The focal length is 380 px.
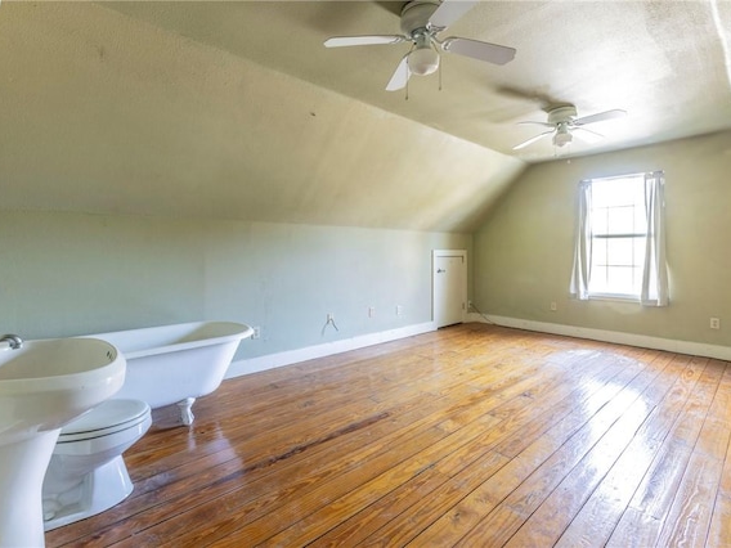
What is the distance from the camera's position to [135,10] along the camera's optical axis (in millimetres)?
1902

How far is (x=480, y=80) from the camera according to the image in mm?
2843

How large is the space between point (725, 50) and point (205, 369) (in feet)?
13.0

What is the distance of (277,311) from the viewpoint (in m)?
3.97

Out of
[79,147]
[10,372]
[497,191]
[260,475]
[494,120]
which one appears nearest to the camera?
[10,372]

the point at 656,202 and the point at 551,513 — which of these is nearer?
the point at 551,513

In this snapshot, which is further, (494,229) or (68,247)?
(494,229)

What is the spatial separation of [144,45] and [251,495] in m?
2.49

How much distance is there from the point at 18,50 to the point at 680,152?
6.09 metres

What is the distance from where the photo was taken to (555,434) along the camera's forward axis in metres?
2.55

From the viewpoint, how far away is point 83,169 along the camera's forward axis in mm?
2565

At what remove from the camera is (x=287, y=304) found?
4050 mm

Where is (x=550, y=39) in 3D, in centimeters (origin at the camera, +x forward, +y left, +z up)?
(233, -112, 143)

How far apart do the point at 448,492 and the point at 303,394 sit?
5.28 feet

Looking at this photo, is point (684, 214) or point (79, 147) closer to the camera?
point (79, 147)

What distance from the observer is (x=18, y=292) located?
2577 mm

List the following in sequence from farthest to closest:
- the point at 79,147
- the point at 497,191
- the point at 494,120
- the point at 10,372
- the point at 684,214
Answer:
the point at 497,191, the point at 684,214, the point at 494,120, the point at 79,147, the point at 10,372

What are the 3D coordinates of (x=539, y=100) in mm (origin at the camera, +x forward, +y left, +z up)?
(3255, -1480, 1473)

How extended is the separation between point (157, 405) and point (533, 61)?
134 inches

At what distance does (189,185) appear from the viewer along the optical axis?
3.08 meters

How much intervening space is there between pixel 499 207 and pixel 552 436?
4.35m

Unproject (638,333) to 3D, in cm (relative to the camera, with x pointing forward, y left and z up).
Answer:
(491, -348, -76)

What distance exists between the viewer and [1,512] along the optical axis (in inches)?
46.8
